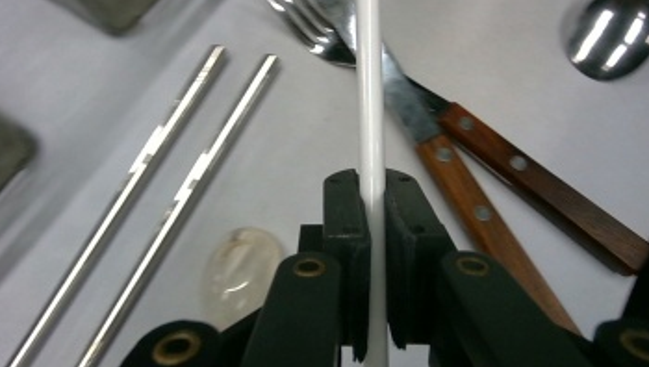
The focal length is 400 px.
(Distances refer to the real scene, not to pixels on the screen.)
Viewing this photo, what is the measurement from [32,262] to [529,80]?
0.226m

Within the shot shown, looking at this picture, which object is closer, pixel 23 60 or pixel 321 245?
pixel 321 245

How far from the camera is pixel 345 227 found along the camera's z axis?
82mm

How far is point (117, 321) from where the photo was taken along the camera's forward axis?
0.509ft

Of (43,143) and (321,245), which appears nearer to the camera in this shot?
(321,245)

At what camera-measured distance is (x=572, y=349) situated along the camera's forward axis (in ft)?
0.168

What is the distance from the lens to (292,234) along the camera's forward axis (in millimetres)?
164

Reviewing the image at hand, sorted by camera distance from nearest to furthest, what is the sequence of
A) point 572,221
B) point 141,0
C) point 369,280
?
point 369,280 < point 572,221 < point 141,0

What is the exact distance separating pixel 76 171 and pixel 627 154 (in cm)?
23.9

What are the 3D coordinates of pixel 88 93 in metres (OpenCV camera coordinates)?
(-0.105, -0.040, 0.180)

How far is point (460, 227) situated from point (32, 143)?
18.4cm

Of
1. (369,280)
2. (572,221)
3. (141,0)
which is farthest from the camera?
(141,0)

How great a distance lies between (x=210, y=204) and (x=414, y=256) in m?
0.112

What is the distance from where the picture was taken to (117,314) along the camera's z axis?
0.156m

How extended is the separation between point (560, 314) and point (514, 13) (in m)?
0.141

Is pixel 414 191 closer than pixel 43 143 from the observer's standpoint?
Yes

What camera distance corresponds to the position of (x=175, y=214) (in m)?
0.166

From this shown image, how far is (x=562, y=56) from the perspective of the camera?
0.188 metres

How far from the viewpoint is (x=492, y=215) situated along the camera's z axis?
156 millimetres

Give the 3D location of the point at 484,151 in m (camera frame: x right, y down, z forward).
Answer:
(0.066, -0.013, 0.164)

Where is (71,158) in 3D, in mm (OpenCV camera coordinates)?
(-107, -11, 172)

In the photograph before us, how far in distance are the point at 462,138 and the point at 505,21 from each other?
73 millimetres

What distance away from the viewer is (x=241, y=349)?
6.3 cm
